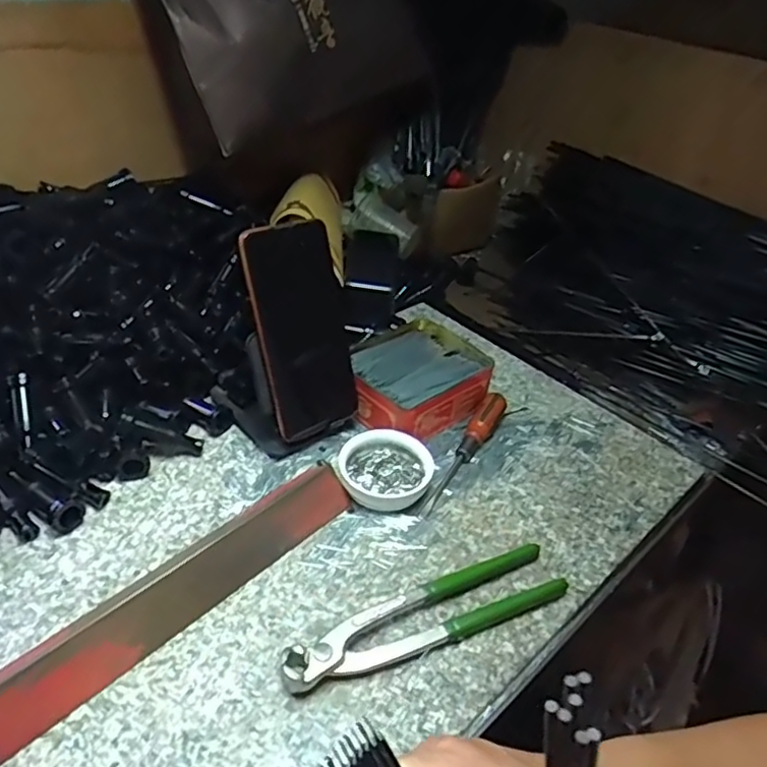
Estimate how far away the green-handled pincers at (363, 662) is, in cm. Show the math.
Edge pixels: (290, 693), (565, 579)
Physical span parallel to the image plane ≈ 19.3 cm
Span in the image = √((565 - 290)² + (693 - 579)²) = 298 px
Focal length ≈ 640 px
Depth = focal length · physical span / span in the image = 640 · 19.3 / 298 = 41.4 cm
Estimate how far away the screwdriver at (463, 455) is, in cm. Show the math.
Edge pixels: (503, 395), (422, 515)
Physical span parallel to the image plane ≈ 12.1 cm
Span in the image = √((503 - 422)² + (515 - 395)²) = 145 px
Depth = focal length · physical span / span in the image = 640 · 12.1 / 145 = 53.4 cm
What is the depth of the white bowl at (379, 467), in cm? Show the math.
Edge pixels: (333, 468), (435, 468)
Physical span parallel to the image plane ≈ 8.0 cm
Span in the image = 435 - 333 = 102 px
Depth = focal length · physical span / span in the image = 640 · 8.0 / 102 = 50.2 cm
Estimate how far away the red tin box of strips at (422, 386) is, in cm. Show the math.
Edge pixels: (352, 367), (494, 367)
Physical span parallel to the image plane ≈ 13.0 cm
Span in the image = 494 - 352 = 142 px
Depth = focal length · physical span / span in the image = 640 · 13.0 / 142 = 58.6 cm
